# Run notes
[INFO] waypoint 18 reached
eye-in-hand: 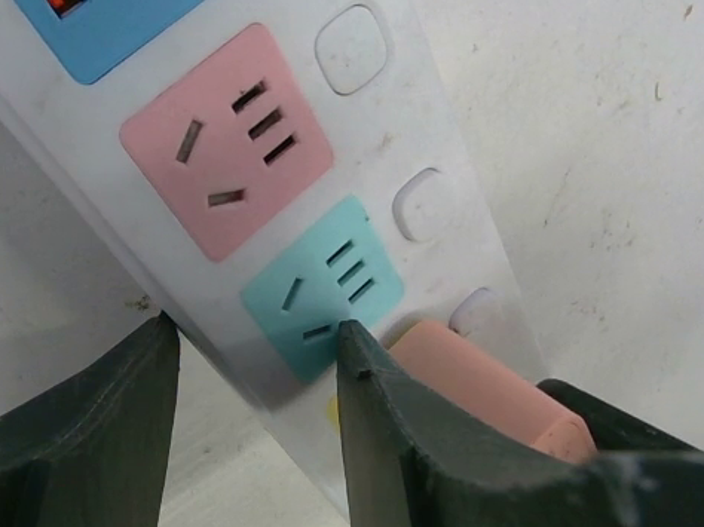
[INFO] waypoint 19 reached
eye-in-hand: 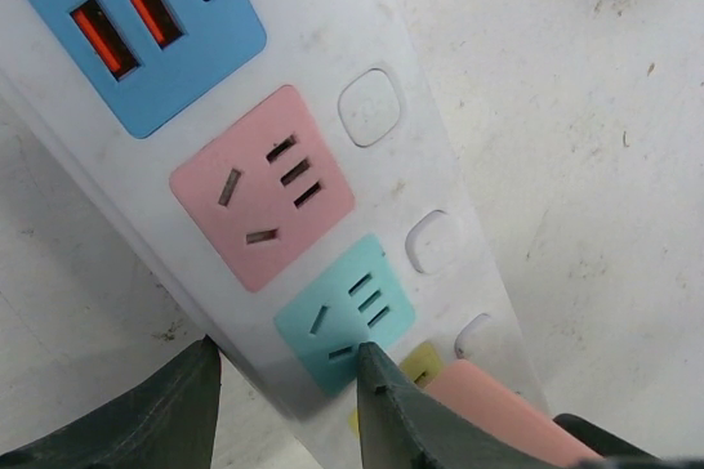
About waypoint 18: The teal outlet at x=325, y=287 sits 5.6 inches from the camera.
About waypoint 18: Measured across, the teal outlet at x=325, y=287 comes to 1.3 inches.
